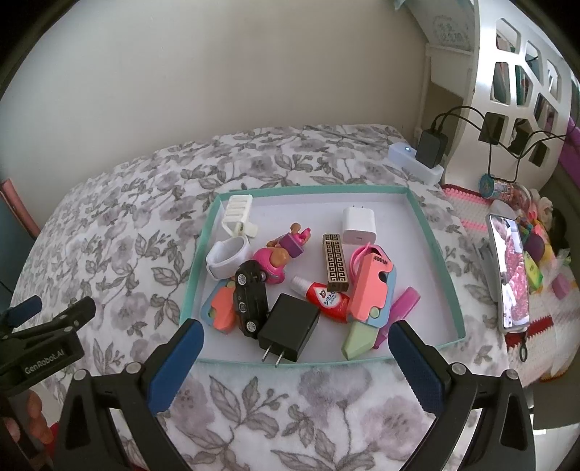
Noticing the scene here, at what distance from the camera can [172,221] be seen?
1.117 feet

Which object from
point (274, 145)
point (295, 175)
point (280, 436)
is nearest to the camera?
point (280, 436)

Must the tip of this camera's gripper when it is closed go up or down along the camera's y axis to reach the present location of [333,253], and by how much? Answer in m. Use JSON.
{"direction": "up", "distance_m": 0.038}

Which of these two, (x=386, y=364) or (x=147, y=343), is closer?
(x=386, y=364)

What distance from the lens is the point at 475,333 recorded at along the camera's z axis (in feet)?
0.63

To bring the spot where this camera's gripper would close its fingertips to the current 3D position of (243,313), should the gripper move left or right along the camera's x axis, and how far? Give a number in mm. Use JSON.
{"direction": "left", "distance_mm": 48}

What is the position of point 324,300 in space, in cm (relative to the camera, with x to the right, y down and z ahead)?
(3.0, 4.5, 21.8)

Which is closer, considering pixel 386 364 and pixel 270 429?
pixel 270 429

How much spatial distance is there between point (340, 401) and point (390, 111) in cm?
67.8

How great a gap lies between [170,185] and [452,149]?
0.58 m

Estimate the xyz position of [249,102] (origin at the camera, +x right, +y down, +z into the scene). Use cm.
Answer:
(-12.0, -41.3, 49.1)

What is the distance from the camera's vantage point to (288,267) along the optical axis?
0.27m

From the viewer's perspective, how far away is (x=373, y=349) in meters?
0.20

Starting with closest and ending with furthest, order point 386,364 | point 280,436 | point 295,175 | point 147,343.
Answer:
point 280,436
point 386,364
point 147,343
point 295,175

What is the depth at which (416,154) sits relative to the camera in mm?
342

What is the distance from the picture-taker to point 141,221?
351 millimetres

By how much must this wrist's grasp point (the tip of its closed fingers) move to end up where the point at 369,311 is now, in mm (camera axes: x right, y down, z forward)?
(66, 14, 58)

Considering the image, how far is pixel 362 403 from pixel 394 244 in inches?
7.86

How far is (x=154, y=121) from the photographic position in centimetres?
49.4

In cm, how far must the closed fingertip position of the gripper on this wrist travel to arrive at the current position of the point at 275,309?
7.4

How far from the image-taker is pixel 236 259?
9.10 inches

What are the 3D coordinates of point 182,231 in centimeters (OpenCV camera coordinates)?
(-17.7, -3.8, 32.3)

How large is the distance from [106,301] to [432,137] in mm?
603

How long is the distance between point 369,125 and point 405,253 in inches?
16.75

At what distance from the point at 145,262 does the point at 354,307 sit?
0.31 meters

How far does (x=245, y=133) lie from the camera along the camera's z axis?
0.51 metres

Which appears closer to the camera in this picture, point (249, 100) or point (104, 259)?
point (104, 259)
